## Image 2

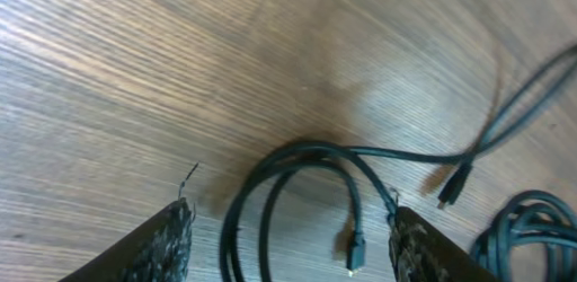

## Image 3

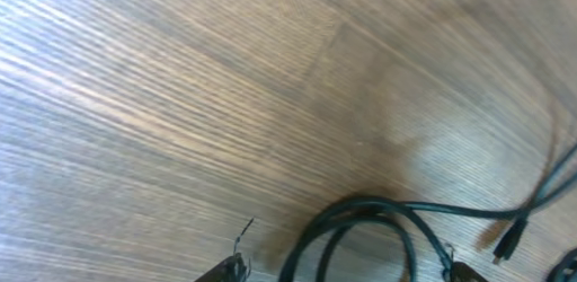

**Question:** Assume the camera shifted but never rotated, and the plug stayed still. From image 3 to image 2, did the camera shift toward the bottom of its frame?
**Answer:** yes

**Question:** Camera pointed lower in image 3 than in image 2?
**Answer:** no

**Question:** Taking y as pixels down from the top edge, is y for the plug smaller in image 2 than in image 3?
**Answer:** yes

